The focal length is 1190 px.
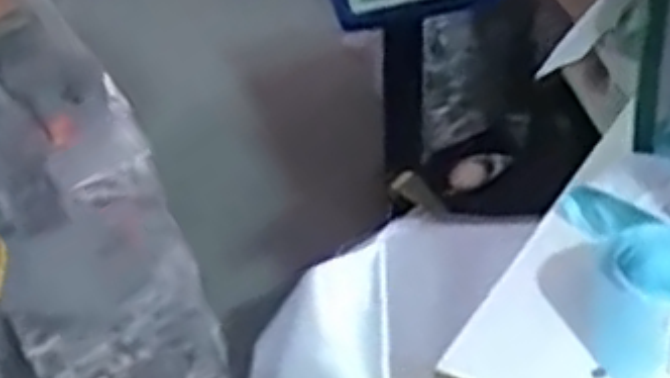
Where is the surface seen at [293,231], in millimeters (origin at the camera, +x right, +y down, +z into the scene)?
(-58, 60, 1735)

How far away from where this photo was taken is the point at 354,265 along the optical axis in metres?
1.141

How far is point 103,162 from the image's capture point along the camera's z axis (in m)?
1.011

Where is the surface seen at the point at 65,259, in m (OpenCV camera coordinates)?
(-0.211, 0.055, 0.970)

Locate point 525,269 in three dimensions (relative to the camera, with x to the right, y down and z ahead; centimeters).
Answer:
(11.1, 4.7, 68.9)

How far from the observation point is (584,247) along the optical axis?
0.688 meters

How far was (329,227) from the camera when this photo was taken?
172.0 cm

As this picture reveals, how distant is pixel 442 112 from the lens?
192.7cm

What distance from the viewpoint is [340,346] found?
1.069 metres

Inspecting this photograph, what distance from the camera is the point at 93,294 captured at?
1.020 meters

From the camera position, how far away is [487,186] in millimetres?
1493

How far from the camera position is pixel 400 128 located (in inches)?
63.70

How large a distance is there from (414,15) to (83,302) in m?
0.665

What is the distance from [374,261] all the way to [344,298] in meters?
0.048
